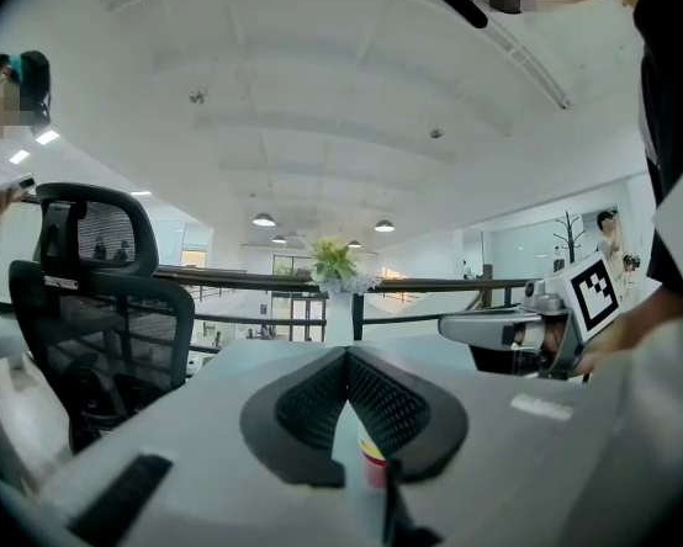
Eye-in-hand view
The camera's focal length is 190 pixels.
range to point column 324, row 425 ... 79 millimeters
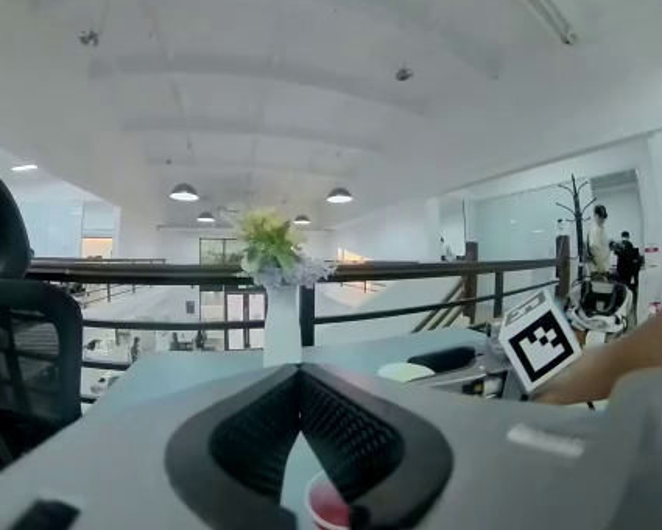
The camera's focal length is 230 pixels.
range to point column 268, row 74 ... 2611 millimeters
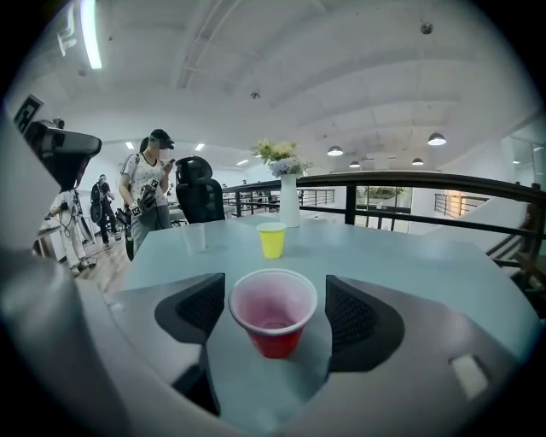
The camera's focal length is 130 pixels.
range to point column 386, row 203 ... 4937 millimeters
